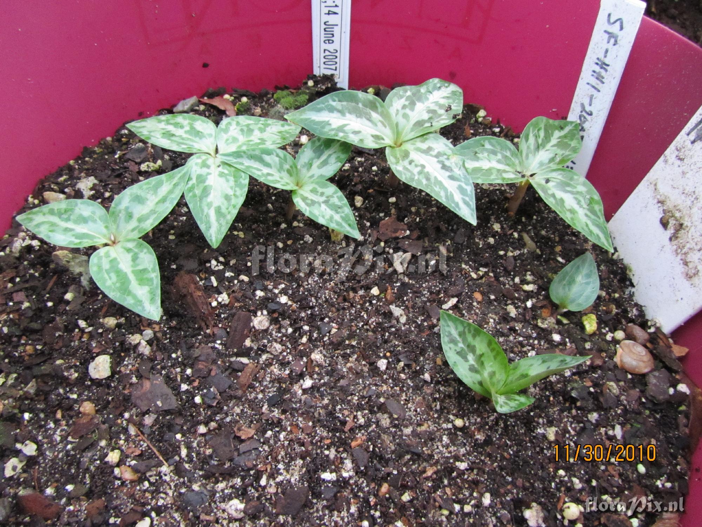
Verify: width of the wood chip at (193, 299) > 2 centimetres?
No.

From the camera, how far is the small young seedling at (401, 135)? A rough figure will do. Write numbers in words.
Twenty-five centimetres.

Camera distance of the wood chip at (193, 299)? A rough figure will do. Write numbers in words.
Twenty-four centimetres.

